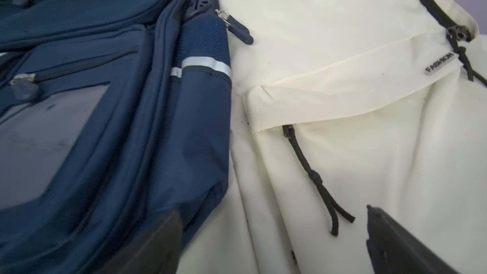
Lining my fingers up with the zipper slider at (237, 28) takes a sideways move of 2.7 centimeters to the left.
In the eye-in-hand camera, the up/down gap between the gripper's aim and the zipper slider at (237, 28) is 6.5 centimeters up.
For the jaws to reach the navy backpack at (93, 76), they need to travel 15.1 centimeters to the left, 3.4 centimeters up and 10.6 centimeters forward.
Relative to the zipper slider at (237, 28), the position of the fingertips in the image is lower.
